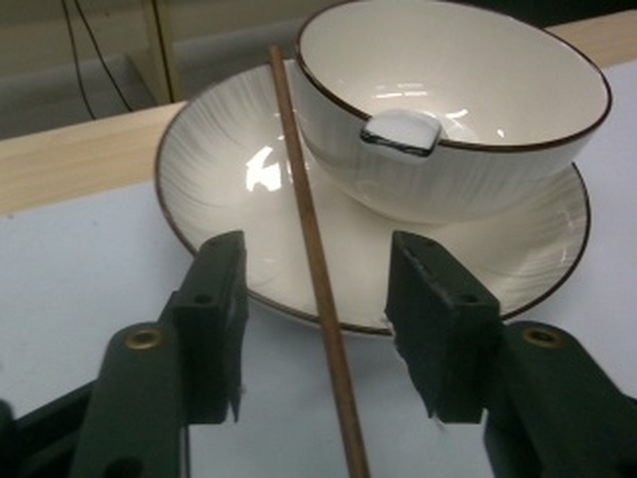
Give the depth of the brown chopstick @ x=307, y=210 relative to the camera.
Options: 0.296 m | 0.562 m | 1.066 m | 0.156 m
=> 0.156 m
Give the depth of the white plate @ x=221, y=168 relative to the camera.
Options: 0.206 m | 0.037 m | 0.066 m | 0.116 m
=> 0.206 m
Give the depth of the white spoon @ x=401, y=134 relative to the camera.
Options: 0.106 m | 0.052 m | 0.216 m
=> 0.106 m
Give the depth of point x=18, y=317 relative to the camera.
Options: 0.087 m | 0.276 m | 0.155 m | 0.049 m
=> 0.155 m
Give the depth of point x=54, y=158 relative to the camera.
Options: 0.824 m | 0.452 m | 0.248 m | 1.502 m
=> 0.248 m
